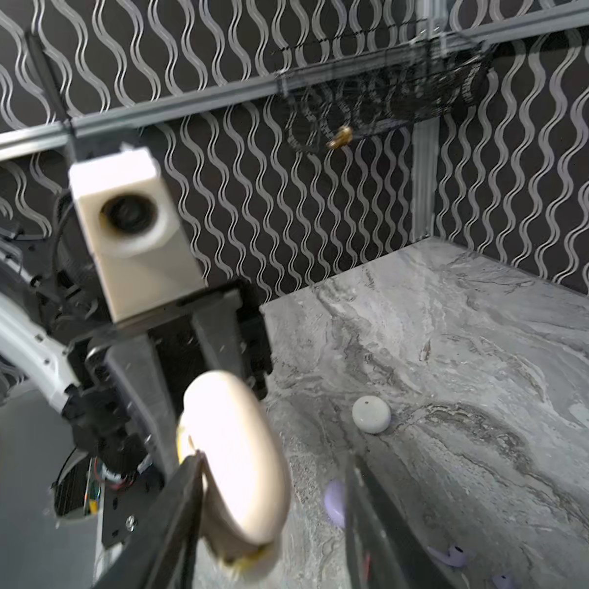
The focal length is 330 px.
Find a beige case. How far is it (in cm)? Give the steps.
Location: (147, 266)
Endpoints: (104, 156), (159, 305)
Size in pixels = sqrt((159 - 104)**2 + (305 - 156)**2) = 159 px
Physical size ~ 7.5 cm
Distance from the camera = focal length * physical size / size in pixels = 330 * 7.5 / 159 = 15.6 cm
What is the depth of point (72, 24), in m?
0.478
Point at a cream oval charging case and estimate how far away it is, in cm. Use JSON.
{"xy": [222, 426], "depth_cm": 9.7}
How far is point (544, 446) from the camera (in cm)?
37.3
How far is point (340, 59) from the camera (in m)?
0.640
